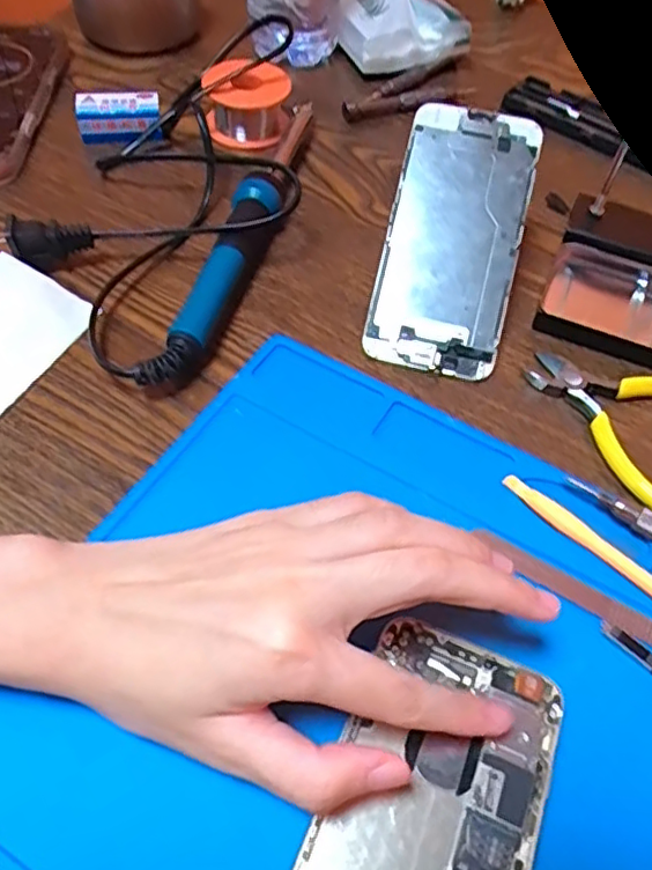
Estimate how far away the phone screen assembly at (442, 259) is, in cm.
33.9
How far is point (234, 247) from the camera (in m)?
0.36
